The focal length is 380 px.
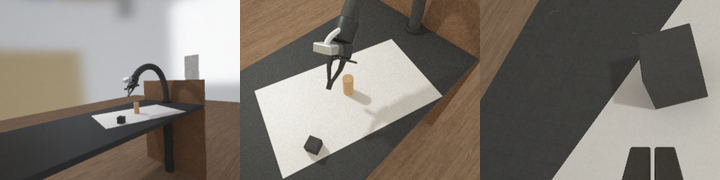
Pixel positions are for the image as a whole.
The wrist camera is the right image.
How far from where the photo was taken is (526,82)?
1.184 ft

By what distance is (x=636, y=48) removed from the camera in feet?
1.107

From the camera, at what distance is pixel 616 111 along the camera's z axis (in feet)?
1.007

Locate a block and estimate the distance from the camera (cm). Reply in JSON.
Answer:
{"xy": [671, 66], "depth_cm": 26.0}

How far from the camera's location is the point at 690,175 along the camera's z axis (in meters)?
0.256

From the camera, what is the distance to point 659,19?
0.347 meters
